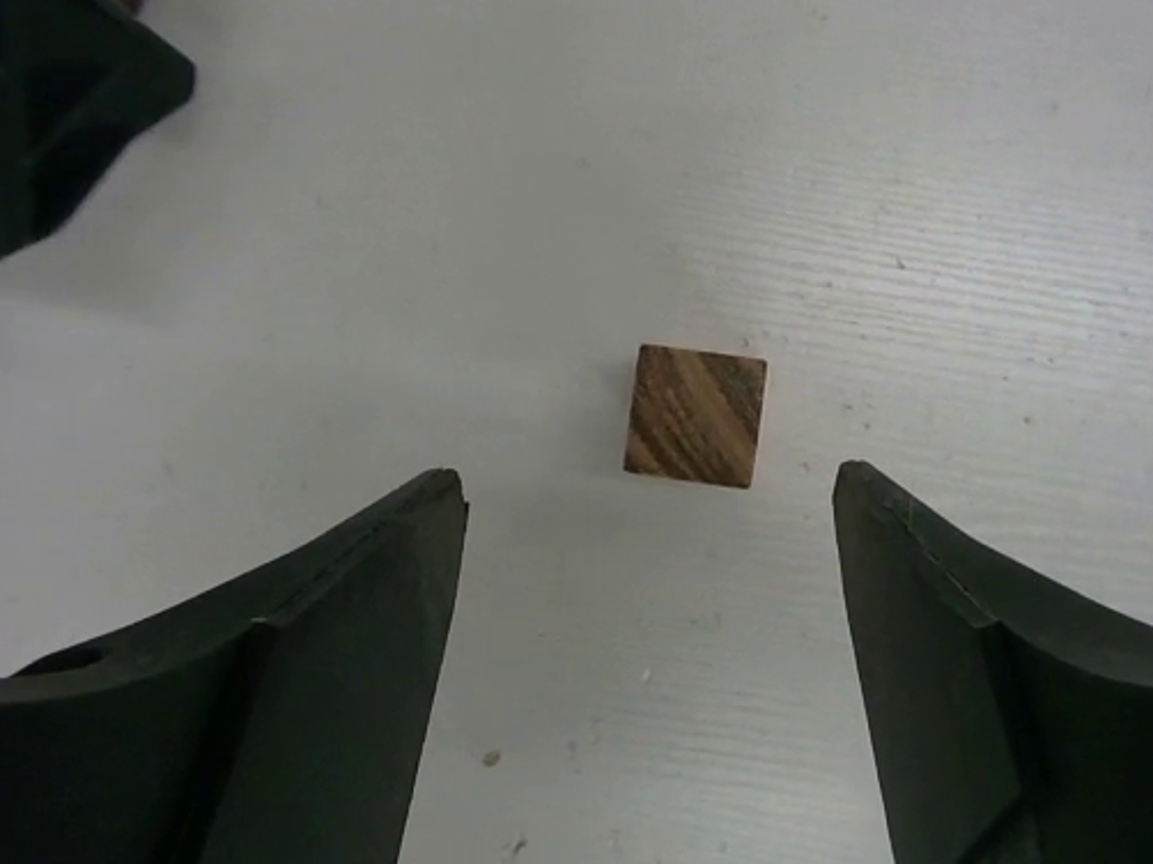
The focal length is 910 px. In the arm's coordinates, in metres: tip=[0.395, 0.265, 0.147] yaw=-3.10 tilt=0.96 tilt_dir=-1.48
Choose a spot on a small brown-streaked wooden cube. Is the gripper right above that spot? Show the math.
Small brown-streaked wooden cube: pixel (699, 400)
Where the gripper would land: (675, 472)
Gap right in the image ≈ 0.006 m
Gap up in the image ≈ 0.016 m
Image right, in the arm's axes = (cos(yaw), sin(yaw)) = (cos(-3.10), sin(-3.10)) = (-0.999, -0.042)
Image up, in the arm's axes = (-sin(yaw), cos(yaw)) = (0.042, -0.999)
Move = gap right · image right + gap up · image up = 0.006 · (-0.999, -0.042) + 0.016 · (0.042, -0.999) = (-0.005, -0.016) m
Goal = tip + move = (0.395, 0.265) + (-0.005, -0.016) = (0.390, 0.249) m
Distance to move = √((-0.005)² + (-0.016)²) = 0.017 m
Lined up (within 0.02 m)? 0.017 < 0.02, so yes
